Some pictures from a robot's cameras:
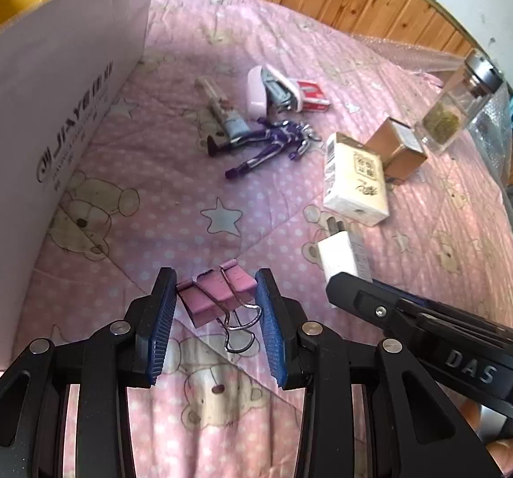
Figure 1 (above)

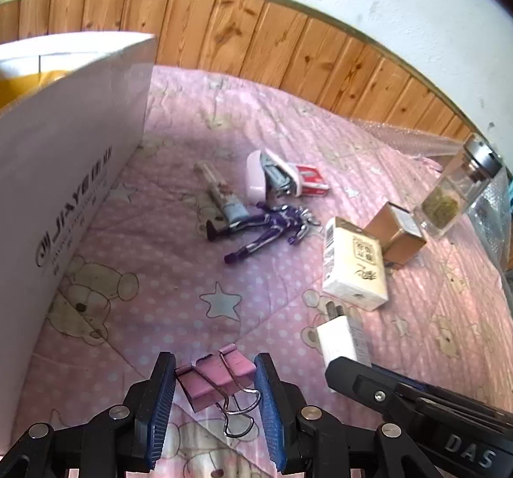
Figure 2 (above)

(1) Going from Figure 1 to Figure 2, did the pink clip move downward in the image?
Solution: yes
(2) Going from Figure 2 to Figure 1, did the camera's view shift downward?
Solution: yes
